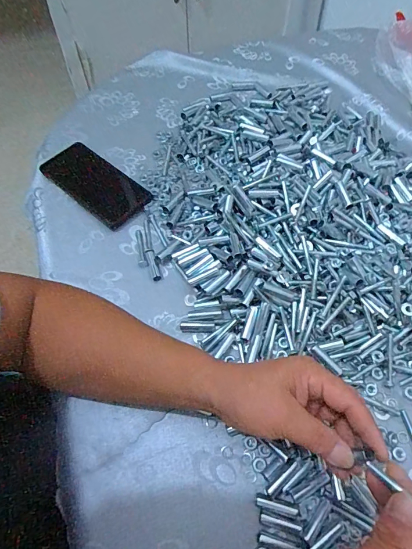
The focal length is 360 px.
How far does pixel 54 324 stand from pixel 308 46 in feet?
2.313

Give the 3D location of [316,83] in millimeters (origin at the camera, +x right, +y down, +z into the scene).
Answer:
(198, -339, 637)

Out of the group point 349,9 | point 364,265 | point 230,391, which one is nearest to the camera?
point 230,391

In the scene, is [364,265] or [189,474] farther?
[364,265]

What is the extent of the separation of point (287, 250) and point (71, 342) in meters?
0.264

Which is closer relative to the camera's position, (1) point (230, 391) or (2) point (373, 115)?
(1) point (230, 391)

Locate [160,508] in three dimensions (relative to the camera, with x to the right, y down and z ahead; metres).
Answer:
(-0.042, 0.219, 0.339)

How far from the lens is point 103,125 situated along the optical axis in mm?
595

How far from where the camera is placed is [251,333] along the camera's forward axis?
406 millimetres

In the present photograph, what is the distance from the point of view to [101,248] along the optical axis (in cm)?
47.7

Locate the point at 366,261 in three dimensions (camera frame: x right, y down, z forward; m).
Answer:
(0.192, -0.015, 0.424)

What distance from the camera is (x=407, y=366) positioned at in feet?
1.282

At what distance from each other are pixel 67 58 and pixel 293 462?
1.386 meters

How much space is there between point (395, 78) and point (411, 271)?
40.9 centimetres

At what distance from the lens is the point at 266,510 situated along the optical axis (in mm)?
327

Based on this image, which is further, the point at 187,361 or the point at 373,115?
the point at 373,115

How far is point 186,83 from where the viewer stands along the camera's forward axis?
25.11 inches

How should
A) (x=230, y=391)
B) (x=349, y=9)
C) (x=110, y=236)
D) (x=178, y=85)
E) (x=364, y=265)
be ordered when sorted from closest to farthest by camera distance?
(x=230, y=391)
(x=364, y=265)
(x=110, y=236)
(x=178, y=85)
(x=349, y=9)

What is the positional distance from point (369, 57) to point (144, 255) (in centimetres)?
58.5

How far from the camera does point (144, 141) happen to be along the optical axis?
1.866ft

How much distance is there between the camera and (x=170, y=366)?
0.330 metres

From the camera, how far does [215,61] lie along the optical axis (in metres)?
0.667

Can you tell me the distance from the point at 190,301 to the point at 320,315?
6.06 inches
